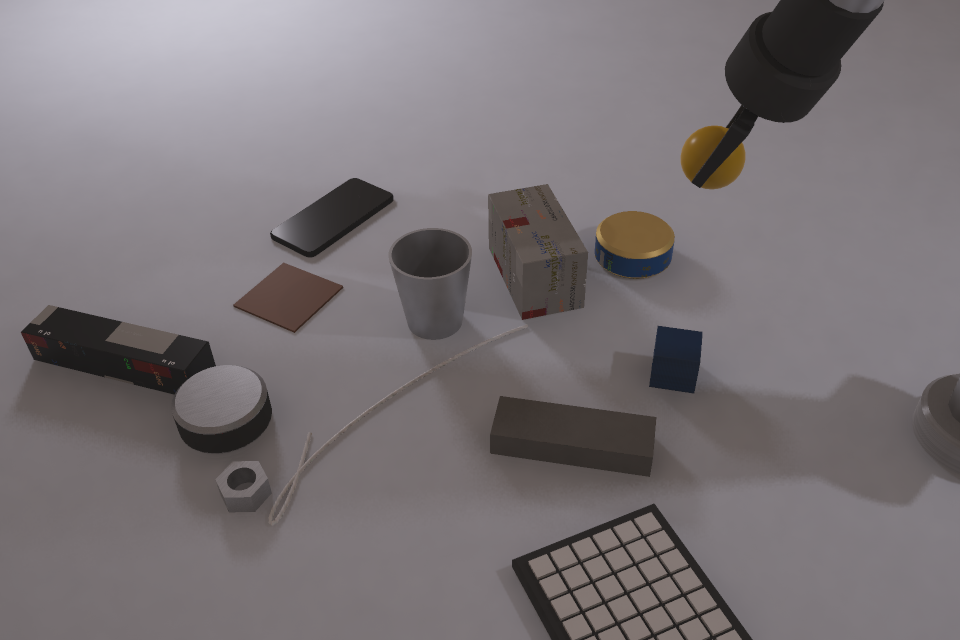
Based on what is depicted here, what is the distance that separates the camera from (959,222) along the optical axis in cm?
106.0

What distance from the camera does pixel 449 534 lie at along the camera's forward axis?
755 millimetres

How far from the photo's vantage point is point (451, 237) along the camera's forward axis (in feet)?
3.012

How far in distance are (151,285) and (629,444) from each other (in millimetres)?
551

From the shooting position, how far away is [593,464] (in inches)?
31.46

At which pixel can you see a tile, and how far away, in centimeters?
(288, 297), 97.9 centimeters

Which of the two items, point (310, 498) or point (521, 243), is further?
point (521, 243)

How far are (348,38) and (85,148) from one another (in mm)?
448

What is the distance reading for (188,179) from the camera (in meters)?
1.159

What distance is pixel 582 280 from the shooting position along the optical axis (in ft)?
3.067

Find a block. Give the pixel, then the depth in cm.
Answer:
[676, 359], 84.3 cm

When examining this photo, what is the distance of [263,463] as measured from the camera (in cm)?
81.5

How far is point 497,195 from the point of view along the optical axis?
3.240 feet

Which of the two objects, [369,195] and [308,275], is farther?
[369,195]

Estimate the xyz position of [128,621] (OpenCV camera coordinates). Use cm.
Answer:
(-26.8, 23.0, 70.2)

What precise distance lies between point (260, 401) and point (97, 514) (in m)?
0.163

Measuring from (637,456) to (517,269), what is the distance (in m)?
0.241

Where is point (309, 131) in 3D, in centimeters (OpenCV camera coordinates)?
(-23.0, -25.4, 124.1)

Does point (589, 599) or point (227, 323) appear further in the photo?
point (227, 323)
